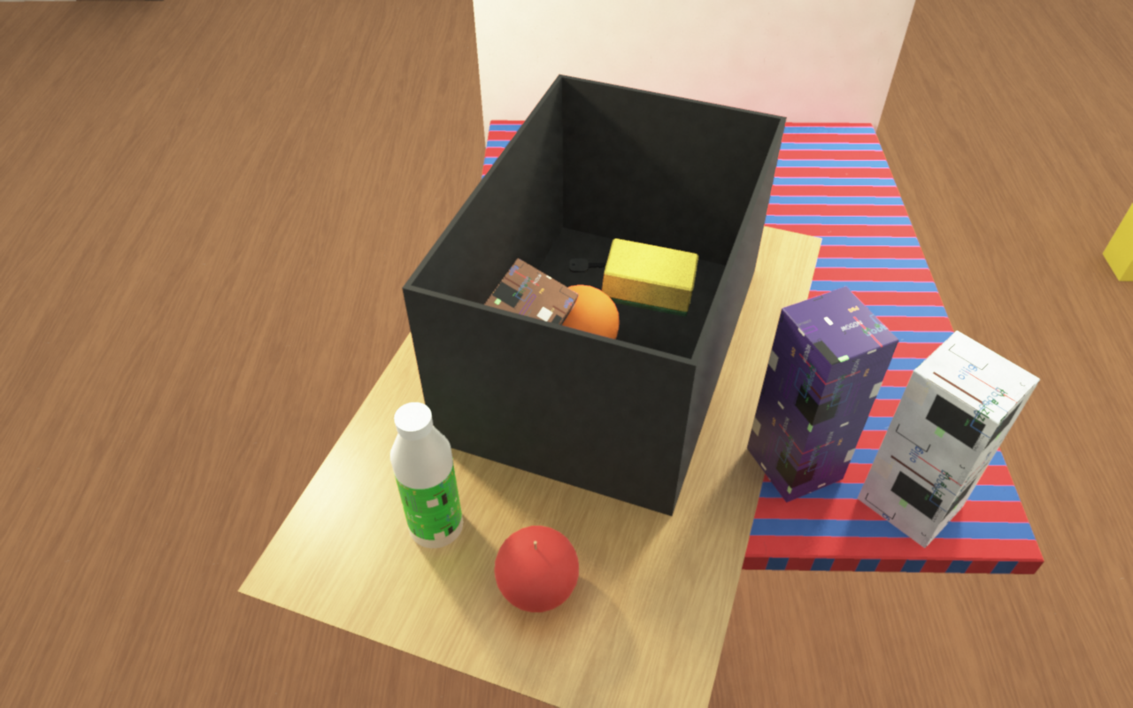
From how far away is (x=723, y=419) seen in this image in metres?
0.92

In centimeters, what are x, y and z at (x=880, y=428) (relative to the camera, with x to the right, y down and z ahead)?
(33.3, 7.9, 91.6)

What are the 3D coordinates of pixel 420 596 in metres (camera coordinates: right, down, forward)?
(-0.133, 0.220, 0.787)

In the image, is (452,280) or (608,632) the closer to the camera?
(608,632)

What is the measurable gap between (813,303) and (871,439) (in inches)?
9.10

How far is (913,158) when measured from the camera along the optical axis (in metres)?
2.51

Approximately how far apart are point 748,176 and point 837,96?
0.40 meters

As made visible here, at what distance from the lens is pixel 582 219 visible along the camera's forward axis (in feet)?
3.67

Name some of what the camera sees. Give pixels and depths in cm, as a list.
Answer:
- sponge (650, 277): 88.8 cm

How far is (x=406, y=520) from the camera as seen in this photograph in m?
0.81

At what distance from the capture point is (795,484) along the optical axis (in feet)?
2.73

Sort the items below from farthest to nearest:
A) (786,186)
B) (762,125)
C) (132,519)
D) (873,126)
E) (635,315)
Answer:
(132,519)
(873,126)
(786,186)
(635,315)
(762,125)

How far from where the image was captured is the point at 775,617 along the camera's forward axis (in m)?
1.55

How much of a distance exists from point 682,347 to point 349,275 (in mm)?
1379

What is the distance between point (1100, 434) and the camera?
5.994ft

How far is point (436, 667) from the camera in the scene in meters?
1.49

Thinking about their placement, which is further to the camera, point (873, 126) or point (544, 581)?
point (873, 126)

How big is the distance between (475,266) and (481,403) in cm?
14.7
